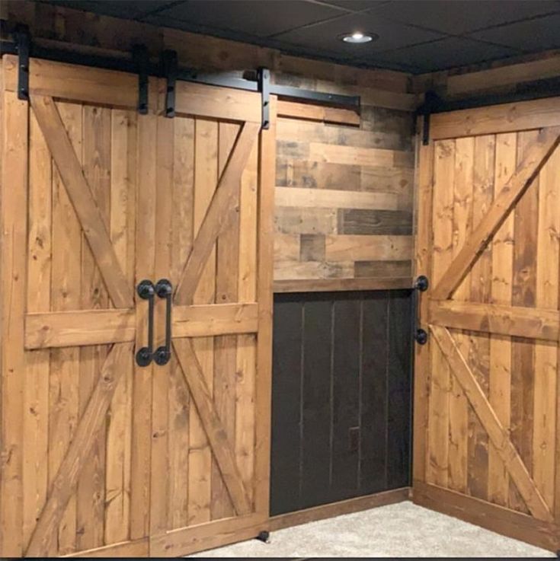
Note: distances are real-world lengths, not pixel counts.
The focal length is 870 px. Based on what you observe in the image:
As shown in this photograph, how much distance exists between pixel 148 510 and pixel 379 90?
2.49 metres

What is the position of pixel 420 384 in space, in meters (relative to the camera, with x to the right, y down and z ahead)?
(0.79, 0.59, 4.93)

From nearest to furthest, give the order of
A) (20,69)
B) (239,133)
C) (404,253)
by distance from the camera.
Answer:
(20,69) → (239,133) → (404,253)

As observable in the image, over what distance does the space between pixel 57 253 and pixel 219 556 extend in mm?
1604

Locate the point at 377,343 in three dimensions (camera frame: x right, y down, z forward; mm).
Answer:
(537, 349, 4816)

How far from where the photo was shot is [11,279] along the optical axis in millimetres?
3514

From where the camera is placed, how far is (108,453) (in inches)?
151

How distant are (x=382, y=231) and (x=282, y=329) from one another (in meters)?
0.85

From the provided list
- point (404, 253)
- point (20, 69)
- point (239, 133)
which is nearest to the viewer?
point (20, 69)

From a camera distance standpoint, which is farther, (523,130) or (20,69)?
(523,130)

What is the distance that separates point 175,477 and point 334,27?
2182 mm

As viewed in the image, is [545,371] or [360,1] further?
[545,371]

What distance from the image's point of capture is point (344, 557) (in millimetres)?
4078

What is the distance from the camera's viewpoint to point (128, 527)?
3.92 metres

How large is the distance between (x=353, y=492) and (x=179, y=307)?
1544 mm

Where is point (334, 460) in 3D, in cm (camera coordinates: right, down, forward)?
(29, 96, 467)

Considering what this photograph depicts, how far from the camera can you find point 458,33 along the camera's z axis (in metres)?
3.99

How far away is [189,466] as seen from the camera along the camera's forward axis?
4.11m

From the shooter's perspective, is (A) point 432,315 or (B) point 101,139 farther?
(A) point 432,315

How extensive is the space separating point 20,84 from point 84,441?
1.52 m

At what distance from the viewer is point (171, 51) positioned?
3.91 meters

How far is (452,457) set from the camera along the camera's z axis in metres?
4.77

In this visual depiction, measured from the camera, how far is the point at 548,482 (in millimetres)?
4305
